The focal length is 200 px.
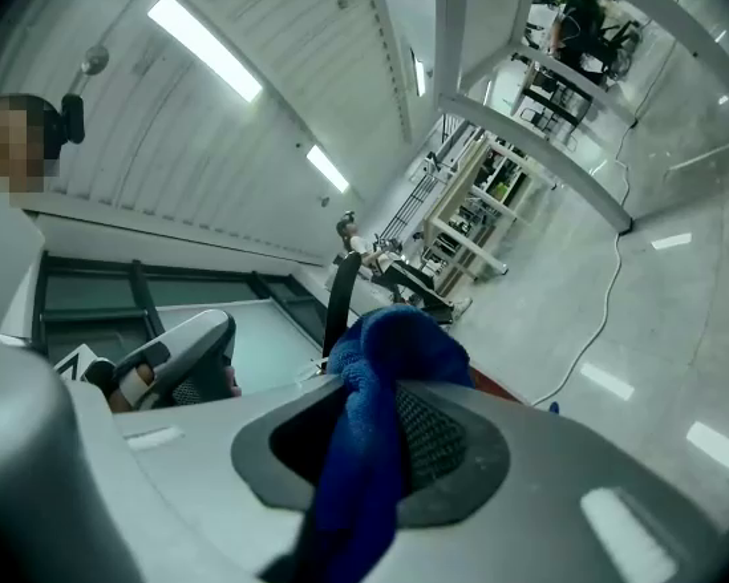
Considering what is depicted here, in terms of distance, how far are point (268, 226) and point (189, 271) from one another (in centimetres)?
129.0

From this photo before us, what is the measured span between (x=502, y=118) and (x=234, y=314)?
2.490 metres

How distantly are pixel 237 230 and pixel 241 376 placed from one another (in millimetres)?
1886

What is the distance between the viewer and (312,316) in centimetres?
298.0

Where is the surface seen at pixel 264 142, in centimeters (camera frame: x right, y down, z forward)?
(-115.4, -166.2, 183.6)

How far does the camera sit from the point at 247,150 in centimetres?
175.7

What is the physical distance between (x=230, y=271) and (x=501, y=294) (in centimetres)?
298.1

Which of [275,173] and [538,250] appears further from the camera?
[275,173]

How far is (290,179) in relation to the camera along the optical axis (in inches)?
98.07

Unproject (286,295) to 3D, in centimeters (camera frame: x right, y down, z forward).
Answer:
(-124.4, 7.0, 311.3)

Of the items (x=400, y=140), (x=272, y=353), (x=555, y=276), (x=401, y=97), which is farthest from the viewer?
(x=400, y=140)

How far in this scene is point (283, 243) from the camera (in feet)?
10.747

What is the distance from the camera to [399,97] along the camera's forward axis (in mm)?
2623

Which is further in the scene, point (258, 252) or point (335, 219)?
point (335, 219)

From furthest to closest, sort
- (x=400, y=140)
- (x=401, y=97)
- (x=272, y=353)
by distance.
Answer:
1. (x=400, y=140)
2. (x=401, y=97)
3. (x=272, y=353)

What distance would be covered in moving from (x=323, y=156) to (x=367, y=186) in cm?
193.3

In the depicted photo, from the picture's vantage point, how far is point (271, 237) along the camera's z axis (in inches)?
116.57

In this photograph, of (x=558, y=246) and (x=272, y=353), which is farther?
(x=272, y=353)

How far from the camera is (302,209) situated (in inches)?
120.93

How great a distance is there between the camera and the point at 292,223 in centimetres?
314.8

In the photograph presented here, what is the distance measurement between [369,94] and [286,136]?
1.518 meters

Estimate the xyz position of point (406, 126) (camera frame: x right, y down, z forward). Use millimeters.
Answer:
(808, -3260, 3226)

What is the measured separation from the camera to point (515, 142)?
40.8cm
